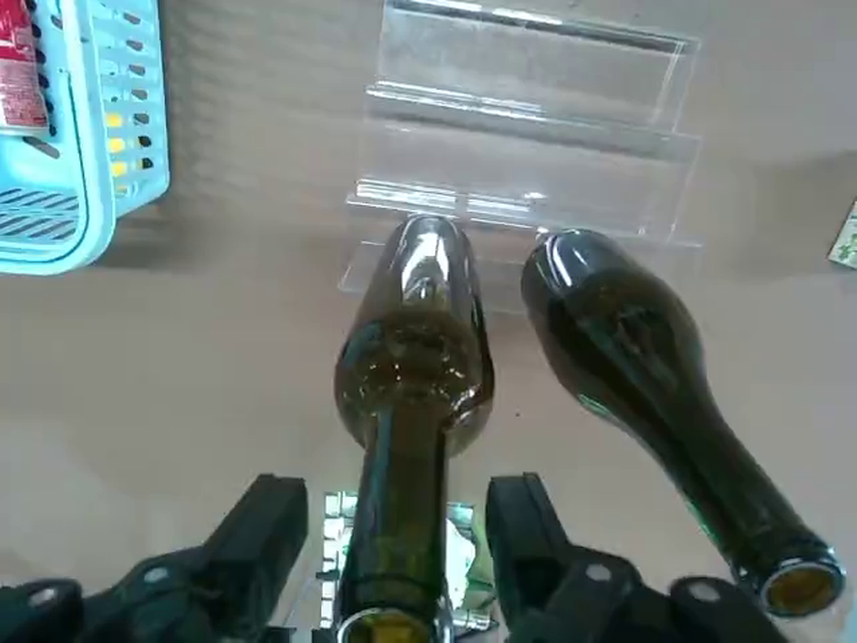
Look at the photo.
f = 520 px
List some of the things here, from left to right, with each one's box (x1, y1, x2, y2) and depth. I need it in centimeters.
light blue plastic basket: [0, 0, 169, 275]; 51.9 cm
clear acrylic rack: [341, 0, 700, 312]; 51.7 cm
dark green glass bottle: [521, 230, 845, 618]; 27.5 cm

